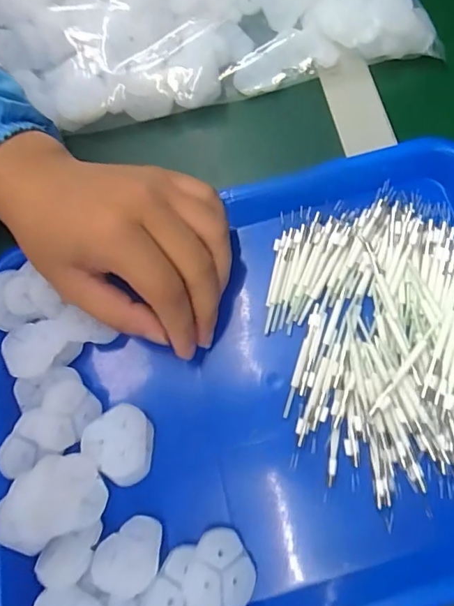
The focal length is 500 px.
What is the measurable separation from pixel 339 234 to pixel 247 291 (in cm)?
7.3

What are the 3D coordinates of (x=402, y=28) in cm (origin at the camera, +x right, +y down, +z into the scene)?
(13.3, -20.8, 33.7)

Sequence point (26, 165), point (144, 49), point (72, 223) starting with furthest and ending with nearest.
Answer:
point (144, 49) > point (26, 165) > point (72, 223)

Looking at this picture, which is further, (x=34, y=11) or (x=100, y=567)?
(x=34, y=11)

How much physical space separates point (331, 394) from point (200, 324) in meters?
0.09

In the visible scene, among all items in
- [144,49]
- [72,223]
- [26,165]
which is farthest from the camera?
[144,49]

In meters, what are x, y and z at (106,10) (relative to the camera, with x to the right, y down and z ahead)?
(-0.089, -0.215, 0.349)

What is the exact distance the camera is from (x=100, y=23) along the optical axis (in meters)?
0.35

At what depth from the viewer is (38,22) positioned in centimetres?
36.0

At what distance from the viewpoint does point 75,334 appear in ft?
1.06

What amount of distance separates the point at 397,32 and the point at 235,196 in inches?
7.19

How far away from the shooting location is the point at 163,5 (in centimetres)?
36.4

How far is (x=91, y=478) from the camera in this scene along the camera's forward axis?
0.979ft

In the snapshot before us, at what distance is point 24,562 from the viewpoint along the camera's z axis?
0.30 meters

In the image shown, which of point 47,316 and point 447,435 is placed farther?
point 47,316

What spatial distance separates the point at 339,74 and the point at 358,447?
0.866 feet

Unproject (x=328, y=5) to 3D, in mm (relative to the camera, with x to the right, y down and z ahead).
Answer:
(80, -237, 358)

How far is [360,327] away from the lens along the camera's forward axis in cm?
30.6

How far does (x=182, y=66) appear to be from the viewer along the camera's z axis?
0.36 m

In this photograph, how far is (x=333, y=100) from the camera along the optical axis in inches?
14.16

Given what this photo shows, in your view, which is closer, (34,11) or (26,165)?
(26,165)

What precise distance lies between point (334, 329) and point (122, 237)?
0.14 metres

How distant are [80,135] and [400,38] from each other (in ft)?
0.84
